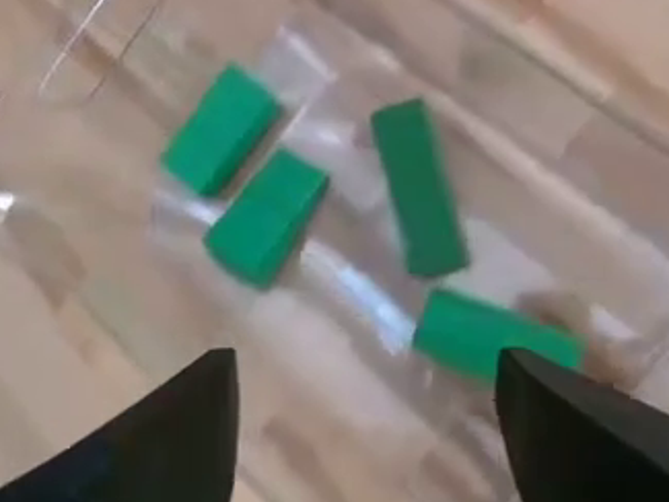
What's the physical length of the green block at 239,108? Tell me briefly. -> Maybe 5.9 cm.
How wide do my fingers need to spread to hold the green block at 239,108? Tell me briefly. -> Best guess: 3.3 cm.
How far is the green block at 239,108 from where the picture was taken? Tell me briefly. -> About 32.0 cm.
